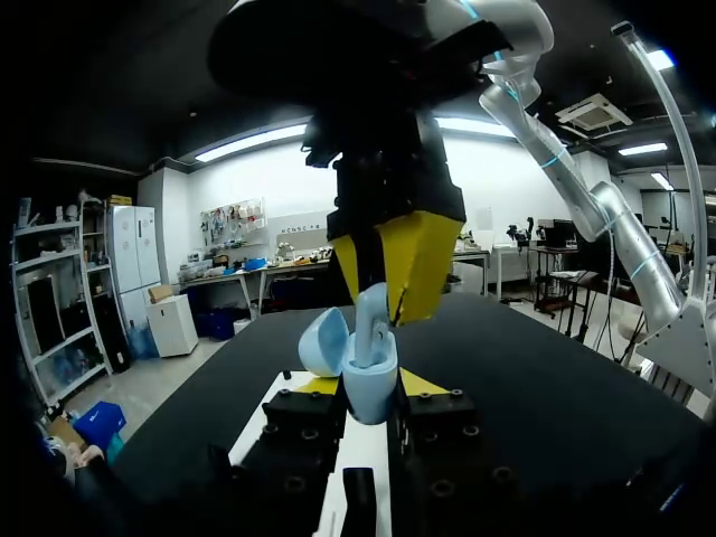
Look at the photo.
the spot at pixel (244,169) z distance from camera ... 112 in
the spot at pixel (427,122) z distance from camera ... 3 in
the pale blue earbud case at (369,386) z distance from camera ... 3 in
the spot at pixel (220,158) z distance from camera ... 109 in
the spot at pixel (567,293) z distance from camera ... 86 in
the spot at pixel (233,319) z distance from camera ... 96 in
